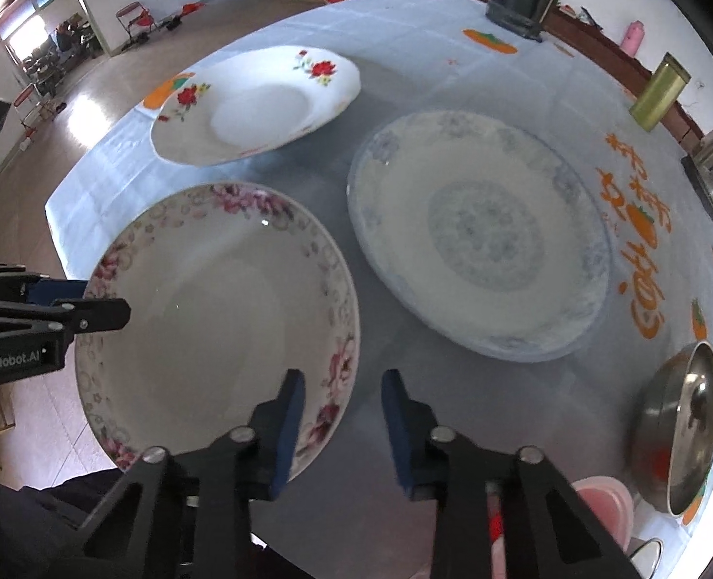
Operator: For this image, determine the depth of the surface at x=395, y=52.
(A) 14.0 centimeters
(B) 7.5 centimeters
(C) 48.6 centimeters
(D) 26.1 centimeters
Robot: D
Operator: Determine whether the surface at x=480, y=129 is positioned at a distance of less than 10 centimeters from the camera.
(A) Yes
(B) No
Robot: B
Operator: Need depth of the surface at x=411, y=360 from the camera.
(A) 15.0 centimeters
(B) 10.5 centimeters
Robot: A
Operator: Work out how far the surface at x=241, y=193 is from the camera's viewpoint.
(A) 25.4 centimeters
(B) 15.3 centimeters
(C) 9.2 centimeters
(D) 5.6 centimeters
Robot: B
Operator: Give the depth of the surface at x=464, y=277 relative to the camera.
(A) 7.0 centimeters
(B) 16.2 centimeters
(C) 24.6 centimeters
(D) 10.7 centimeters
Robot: B
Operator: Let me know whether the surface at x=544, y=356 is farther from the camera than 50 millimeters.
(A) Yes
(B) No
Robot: A
